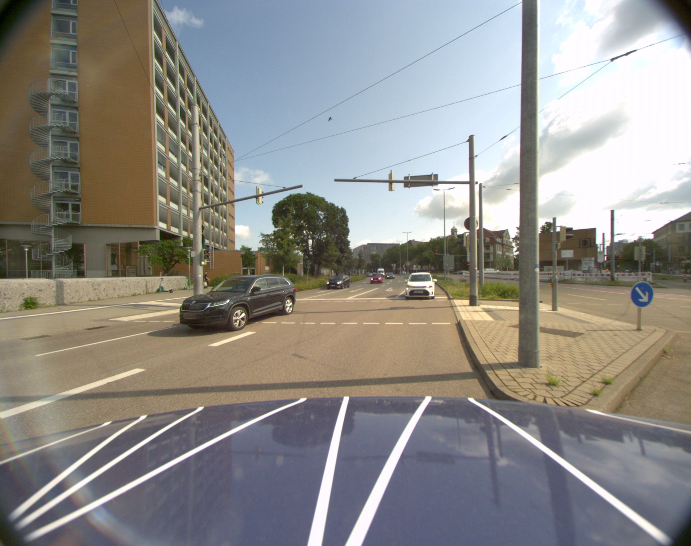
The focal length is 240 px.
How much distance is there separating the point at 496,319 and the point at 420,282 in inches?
211

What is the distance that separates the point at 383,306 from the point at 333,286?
13.9 metres

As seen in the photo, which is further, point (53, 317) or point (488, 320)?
point (53, 317)

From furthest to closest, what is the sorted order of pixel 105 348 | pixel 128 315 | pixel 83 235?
pixel 83 235
pixel 128 315
pixel 105 348

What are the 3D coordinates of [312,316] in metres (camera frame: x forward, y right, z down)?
(10.04, -1.41, 1.67)

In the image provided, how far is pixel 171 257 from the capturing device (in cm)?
3103

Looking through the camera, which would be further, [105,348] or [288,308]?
[288,308]

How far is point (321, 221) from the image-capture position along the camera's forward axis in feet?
196

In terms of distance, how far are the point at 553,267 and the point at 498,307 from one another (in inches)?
1595

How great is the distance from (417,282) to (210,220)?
51.3 m

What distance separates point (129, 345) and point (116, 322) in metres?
4.73

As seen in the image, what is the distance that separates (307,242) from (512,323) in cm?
4460

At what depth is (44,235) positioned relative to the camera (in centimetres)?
2735

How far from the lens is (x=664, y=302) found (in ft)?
37.1

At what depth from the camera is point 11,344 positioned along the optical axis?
6997mm

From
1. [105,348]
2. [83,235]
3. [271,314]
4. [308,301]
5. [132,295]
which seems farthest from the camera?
[83,235]

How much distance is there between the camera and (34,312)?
11379 mm

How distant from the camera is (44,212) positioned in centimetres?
2827

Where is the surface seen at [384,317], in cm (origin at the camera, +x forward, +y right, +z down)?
(867, 132, 149)

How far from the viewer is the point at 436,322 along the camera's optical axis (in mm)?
7613

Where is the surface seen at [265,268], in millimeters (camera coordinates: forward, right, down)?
(44117, -14720, -1398)

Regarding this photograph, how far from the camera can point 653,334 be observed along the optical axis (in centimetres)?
591

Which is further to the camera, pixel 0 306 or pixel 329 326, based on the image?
pixel 0 306
